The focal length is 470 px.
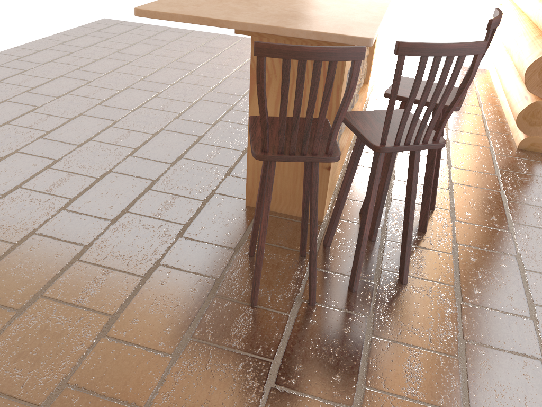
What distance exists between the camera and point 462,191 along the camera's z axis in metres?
3.53

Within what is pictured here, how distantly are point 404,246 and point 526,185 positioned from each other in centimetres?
175

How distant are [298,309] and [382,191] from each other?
0.83 metres

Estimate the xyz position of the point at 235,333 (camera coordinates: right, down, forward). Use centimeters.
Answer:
(-17, 62, 224)

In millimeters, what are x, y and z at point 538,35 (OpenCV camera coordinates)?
(2432, -1531, 4276)

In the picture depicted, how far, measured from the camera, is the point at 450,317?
7.92 feet

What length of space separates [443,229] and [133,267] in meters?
1.97

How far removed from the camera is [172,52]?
6.18 meters

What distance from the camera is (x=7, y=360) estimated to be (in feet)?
6.70

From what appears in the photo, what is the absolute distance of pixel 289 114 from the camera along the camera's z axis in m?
2.76

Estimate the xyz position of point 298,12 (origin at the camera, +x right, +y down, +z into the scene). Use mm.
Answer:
(147, -1011, 2487)

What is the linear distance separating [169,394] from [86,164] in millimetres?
2155

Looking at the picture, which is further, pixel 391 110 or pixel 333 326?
pixel 333 326

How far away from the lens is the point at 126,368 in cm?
204

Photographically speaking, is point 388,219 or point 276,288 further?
point 388,219

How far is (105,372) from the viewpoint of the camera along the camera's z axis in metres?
2.02

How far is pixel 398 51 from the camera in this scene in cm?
181

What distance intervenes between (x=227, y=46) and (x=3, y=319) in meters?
5.17

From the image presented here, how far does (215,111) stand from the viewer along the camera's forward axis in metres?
4.55

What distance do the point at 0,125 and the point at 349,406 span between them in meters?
3.67

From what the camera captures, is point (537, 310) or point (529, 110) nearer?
point (537, 310)

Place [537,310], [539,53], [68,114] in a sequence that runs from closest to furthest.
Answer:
[537,310] < [539,53] < [68,114]

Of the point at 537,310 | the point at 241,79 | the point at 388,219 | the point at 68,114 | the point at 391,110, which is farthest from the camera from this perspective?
the point at 241,79
